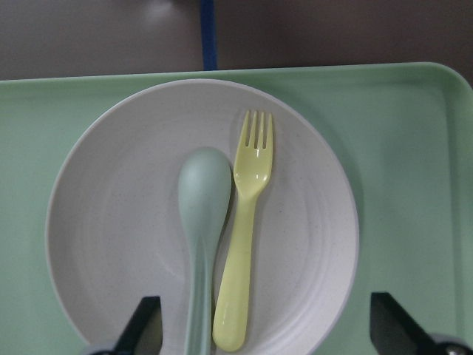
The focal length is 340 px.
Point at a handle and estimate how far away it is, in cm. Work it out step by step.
Pixel: (230, 318)
Endpoints: (223, 272), (250, 275)
Apparent span = √((250 − 223)² + (275 − 272)²) = 27 px
Actual span ≈ 1.8 cm
Distance = focal length × actual span ÷ apparent span = 340 × 1.8 ÷ 27 = 22.7 cm
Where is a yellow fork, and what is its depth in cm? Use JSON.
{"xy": [253, 159], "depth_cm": 23.7}
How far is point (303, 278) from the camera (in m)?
0.236
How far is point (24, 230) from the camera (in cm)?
25.1
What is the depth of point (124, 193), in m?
0.243
